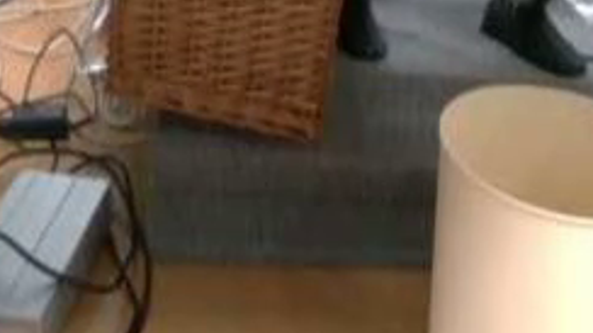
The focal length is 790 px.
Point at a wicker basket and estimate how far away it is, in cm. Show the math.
Location: (227, 25)
Opposite edges: (114, 11), (331, 55)
Apparent size = √((331 - 114)² + (55 - 11)²) = 221 px
Actual size ≈ 28.4 cm
Distance = focal length · actual size / apparent size = 790 · 28.4 / 221 = 101.5 cm
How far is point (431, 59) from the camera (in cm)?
129.8
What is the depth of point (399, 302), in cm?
101.1
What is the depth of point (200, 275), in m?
1.04
